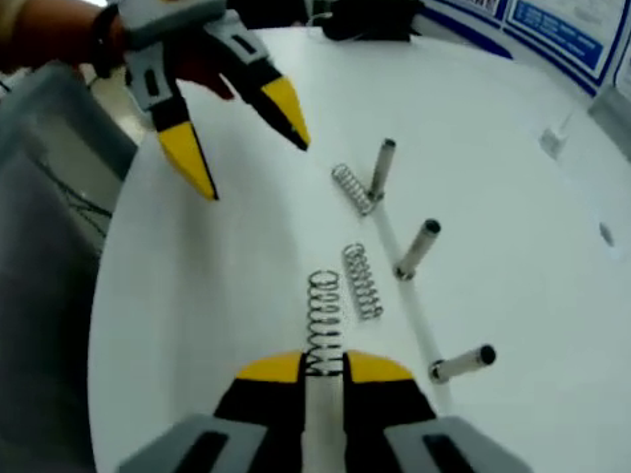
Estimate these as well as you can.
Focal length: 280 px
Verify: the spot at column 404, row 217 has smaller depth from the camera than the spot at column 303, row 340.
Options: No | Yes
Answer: No
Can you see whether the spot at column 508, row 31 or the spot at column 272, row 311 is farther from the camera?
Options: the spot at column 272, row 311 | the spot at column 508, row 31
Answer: the spot at column 508, row 31
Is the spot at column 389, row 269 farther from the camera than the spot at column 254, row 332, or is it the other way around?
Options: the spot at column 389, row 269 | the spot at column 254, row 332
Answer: the spot at column 389, row 269
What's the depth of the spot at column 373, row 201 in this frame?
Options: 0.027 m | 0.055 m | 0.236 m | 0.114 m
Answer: 0.236 m
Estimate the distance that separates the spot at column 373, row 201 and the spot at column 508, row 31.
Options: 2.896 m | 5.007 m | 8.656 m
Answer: 2.896 m
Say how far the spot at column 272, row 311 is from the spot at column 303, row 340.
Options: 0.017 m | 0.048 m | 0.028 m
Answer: 0.028 m
